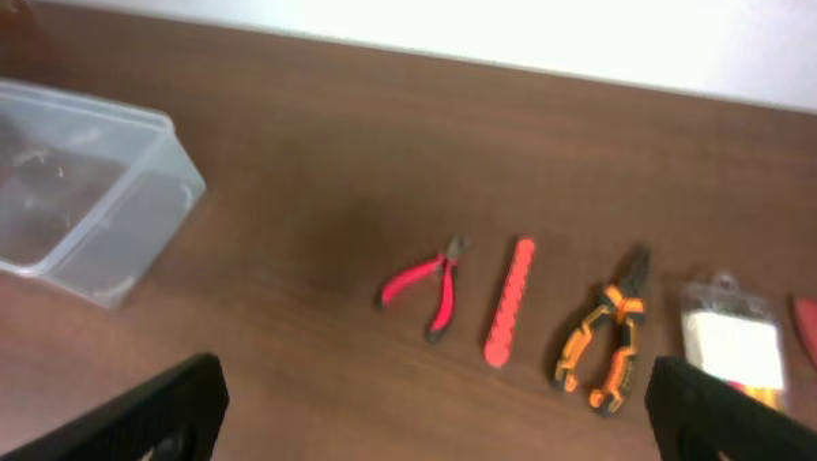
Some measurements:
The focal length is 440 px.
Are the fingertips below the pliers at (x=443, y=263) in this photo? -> yes
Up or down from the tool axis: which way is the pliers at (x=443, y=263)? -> down
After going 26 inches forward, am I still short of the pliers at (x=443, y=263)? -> no
